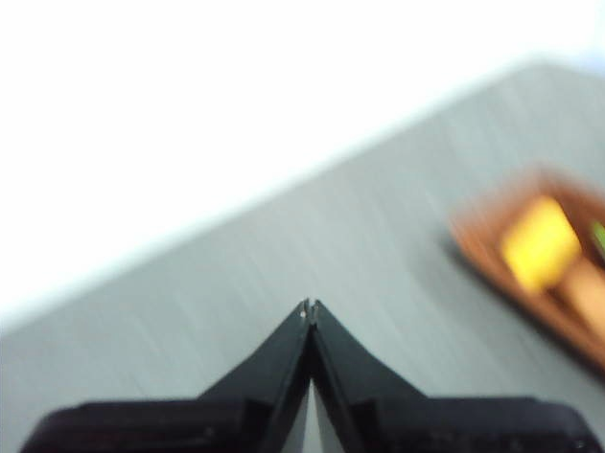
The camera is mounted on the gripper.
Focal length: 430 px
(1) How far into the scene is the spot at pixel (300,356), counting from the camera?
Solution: The camera is 10.5 cm from the spot at pixel (300,356).
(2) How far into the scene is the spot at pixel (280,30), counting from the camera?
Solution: The camera is 69.8 cm from the spot at pixel (280,30).
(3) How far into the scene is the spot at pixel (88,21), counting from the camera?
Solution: The camera is 56.7 cm from the spot at pixel (88,21).
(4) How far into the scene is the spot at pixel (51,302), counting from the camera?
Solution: The camera is 72.1 cm from the spot at pixel (51,302).
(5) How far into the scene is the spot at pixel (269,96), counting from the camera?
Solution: The camera is 75.0 cm from the spot at pixel (269,96).
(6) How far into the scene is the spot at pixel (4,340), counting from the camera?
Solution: The camera is 67.6 cm from the spot at pixel (4,340).
